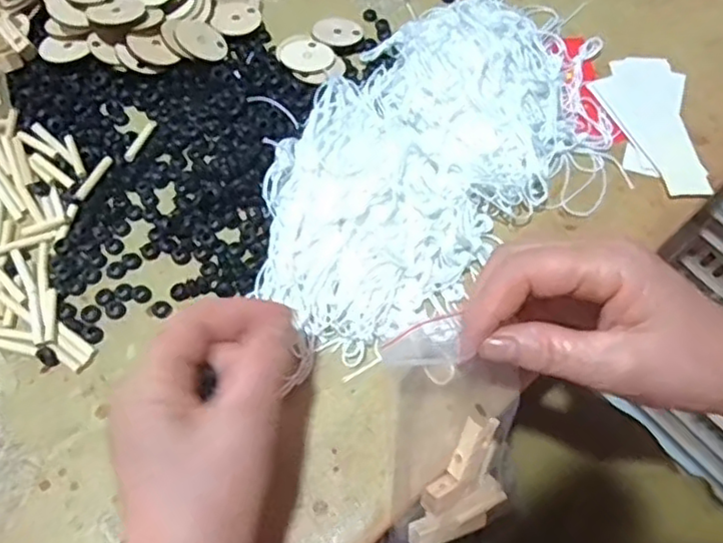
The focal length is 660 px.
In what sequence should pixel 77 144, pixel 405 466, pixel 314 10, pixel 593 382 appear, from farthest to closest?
pixel 314 10 → pixel 77 144 → pixel 405 466 → pixel 593 382

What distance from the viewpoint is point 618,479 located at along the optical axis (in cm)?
42.5

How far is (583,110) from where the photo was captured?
16.65 inches

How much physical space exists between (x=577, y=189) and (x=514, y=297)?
14.5 cm

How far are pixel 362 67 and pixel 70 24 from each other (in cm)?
18.3

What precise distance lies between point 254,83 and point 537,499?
317mm

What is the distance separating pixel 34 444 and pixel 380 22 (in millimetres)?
339

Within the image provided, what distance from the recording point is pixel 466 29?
40.2 cm

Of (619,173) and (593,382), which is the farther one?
(619,173)

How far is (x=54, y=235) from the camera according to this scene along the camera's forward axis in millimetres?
373

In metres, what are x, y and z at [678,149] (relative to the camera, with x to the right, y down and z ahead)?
(0.194, -0.075, 0.407)

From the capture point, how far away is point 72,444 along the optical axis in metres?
0.329

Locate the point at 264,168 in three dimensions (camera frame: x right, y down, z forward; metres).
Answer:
(-0.056, -0.059, 0.384)

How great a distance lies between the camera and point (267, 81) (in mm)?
421

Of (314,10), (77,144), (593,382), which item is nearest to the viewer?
(593,382)

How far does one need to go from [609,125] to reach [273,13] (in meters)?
0.240

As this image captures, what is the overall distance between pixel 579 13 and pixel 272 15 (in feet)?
0.701

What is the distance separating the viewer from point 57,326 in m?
0.350

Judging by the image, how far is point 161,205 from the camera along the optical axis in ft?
1.285

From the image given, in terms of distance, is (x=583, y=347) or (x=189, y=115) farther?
(x=189, y=115)

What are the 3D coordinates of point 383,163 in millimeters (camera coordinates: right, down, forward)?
(12, -59, 366)

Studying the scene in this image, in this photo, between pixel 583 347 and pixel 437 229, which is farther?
pixel 437 229

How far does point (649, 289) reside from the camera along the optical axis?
0.895 feet
